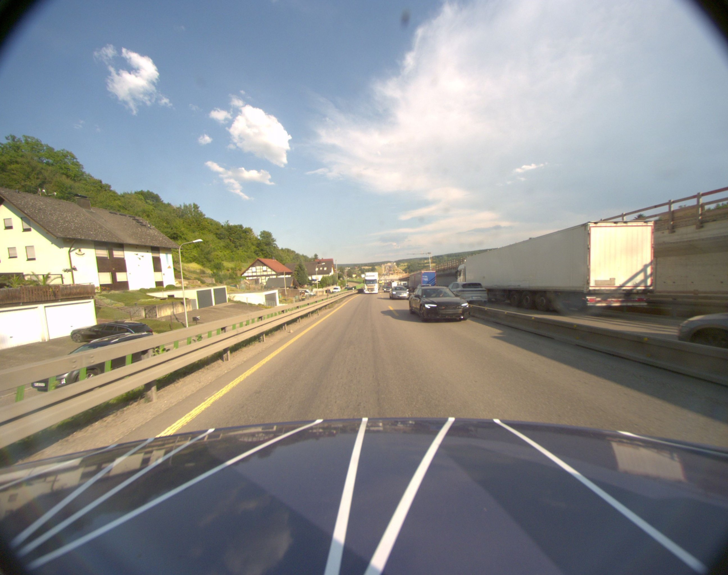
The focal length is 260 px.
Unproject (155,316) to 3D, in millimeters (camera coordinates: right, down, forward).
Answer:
(-19958, 2482, 24318)

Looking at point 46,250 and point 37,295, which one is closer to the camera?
point 37,295

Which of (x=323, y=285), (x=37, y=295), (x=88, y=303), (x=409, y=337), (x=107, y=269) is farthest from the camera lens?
(x=323, y=285)

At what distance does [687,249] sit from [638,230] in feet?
20.6

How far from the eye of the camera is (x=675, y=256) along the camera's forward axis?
1379 cm

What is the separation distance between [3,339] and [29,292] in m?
3.05

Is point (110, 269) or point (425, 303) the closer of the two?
point (425, 303)

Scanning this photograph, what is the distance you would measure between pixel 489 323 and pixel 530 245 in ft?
22.9

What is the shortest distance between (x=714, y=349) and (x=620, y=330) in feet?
16.4

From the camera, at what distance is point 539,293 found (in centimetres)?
1435

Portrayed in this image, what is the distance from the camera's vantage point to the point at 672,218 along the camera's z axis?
42.9 ft

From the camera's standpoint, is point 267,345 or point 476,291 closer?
point 267,345

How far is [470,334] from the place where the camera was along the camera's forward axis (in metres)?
8.43

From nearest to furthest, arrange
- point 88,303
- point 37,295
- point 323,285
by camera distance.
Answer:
point 37,295 < point 88,303 < point 323,285

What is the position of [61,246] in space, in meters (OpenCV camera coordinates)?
(-29.16, -4.20, 24.50)

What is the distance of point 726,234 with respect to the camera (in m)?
11.2

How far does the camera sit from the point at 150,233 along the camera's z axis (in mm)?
35086

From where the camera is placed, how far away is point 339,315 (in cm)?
1477

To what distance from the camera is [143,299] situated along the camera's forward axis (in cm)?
2758

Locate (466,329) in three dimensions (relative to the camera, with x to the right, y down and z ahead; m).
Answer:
(3.66, 1.40, 9.26)

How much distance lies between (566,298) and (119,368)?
50.6 feet

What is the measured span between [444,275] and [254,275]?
47500mm

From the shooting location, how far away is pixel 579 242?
429 inches
